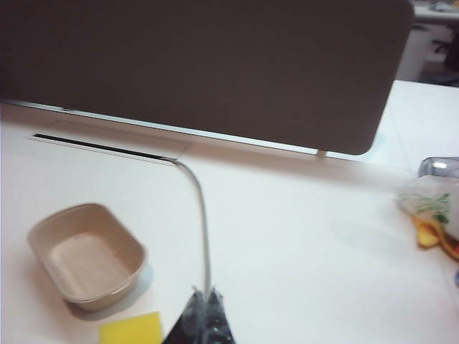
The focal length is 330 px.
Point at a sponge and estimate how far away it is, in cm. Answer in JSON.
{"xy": [139, 330], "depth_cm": 36.9}
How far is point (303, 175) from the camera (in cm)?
70.2
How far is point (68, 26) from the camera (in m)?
0.710
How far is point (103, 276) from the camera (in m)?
0.462
